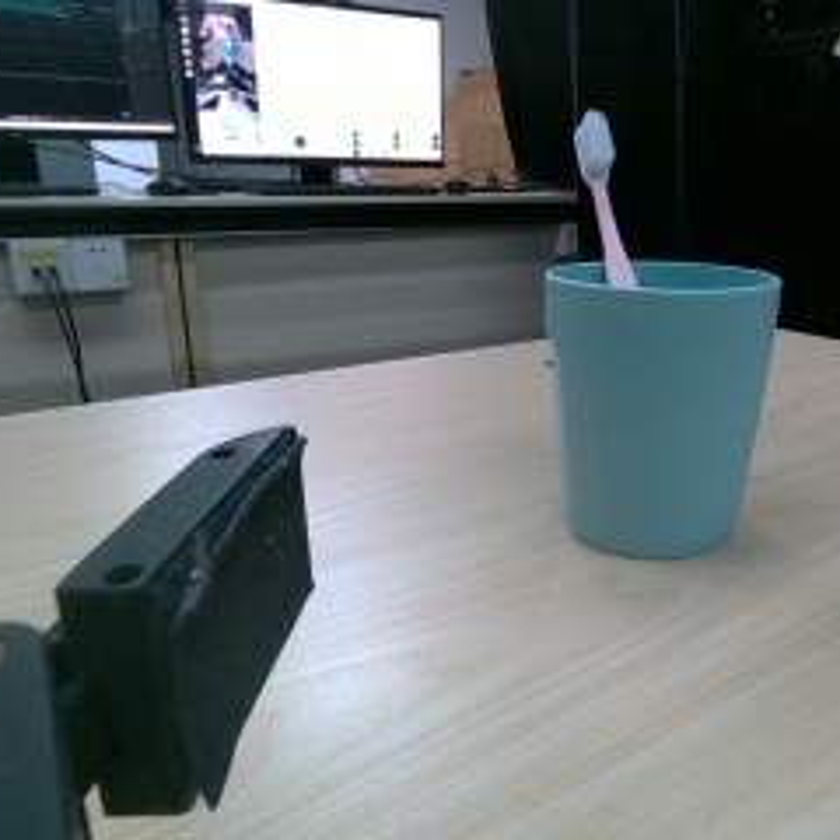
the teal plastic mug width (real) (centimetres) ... 7.3
